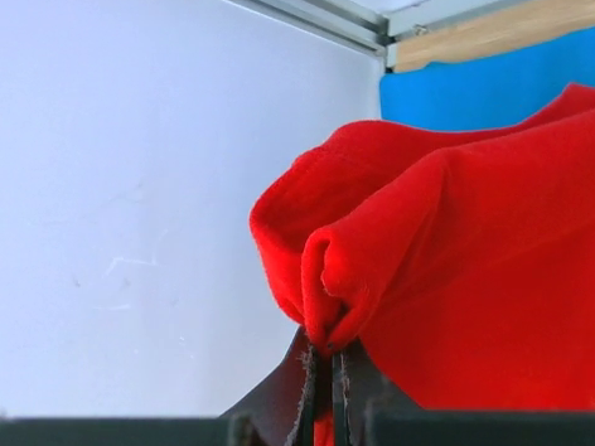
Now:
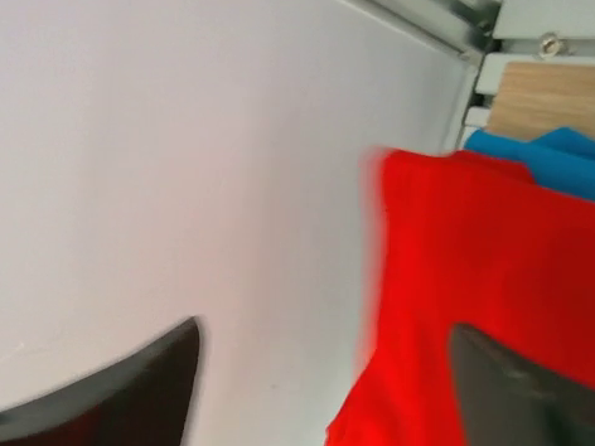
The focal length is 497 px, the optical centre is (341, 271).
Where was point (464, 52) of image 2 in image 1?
[377, 50]
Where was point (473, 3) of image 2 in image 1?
[374, 20]
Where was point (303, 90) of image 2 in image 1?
[290, 78]
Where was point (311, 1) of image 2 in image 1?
[287, 31]
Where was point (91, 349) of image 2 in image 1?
[200, 232]
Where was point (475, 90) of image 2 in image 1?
[386, 67]
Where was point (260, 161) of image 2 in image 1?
[274, 120]
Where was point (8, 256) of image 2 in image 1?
[158, 173]
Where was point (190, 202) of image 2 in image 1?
[242, 143]
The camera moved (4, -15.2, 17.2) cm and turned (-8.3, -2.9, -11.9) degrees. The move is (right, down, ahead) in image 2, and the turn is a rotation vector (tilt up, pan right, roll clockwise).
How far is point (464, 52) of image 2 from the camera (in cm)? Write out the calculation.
Match in image 1: (377, 50)
Lens distortion: small
With the camera's turn undone = (377, 50) rotated by (8.3, 2.9, 11.9) degrees = (463, -28)
Shift in y = -28 - 52 = -80 px
Pixels from centre = -28 - 271 = -299 px
Depth = (focal length * move down - pixels from centre * move ahead) / shift = (497 * (-15.2) - (-299) * 17.2) / (-80) = (-7554.4 - (-5142.8)) / (-80) = -2411.6 / (-80) = 30.1 cm
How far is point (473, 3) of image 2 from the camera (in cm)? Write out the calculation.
Match in image 1: (374, 20)
Lens distortion: small
With the camera's turn undone = (374, 20) rotated by (8.3, 2.9, 11.9) degrees = (467, -63)
Shift in y = -63 - 3 = -66 px
Pixels from centre = -63 - 271 = -334 px
Depth = (focal length * move down - pixels from centre * move ahead) / shift = (497 * (-15.2) - (-334) * 17.2) / (-66) = (-7554.4 - (-5744.8)) / (-66) = -1809.6 / (-66) = 27.4 cm
